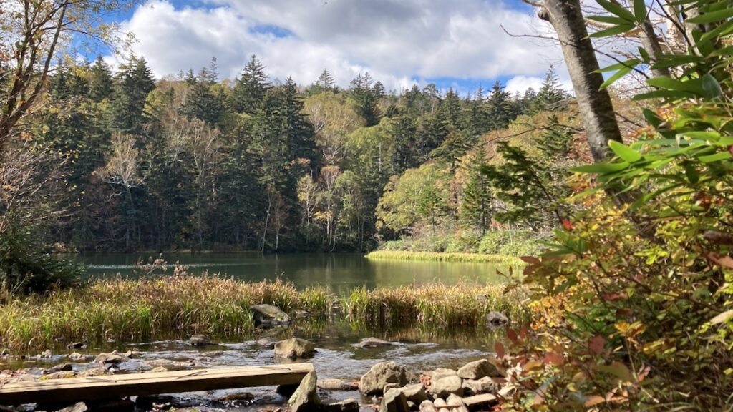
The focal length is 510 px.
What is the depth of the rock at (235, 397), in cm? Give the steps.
Opposite edges: (220, 398), (254, 396)
Physical span ≈ 38.1 cm
Span in the image = √((254 - 220)² + (398 - 396)²) = 34 px
Depth = focal length · physical span / span in the image = 510 · 38.1 / 34 = 571.5 cm
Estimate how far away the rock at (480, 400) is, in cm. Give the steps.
Opposite edges: (464, 403), (496, 396)
Physical span ≈ 33.6 cm
Span in the image = √((496 - 464)² + (403 - 396)²) = 33 px
Depth = focal length · physical span / span in the image = 510 · 33.6 / 33 = 519.3 cm
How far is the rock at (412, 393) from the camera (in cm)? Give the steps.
Opposite edges: (407, 384), (419, 404)
Physical span ≈ 23.7 cm
Span in the image = √((419 - 407)² + (404 - 384)²) = 23 px
Depth = focal length · physical span / span in the image = 510 · 23.7 / 23 = 525.5 cm
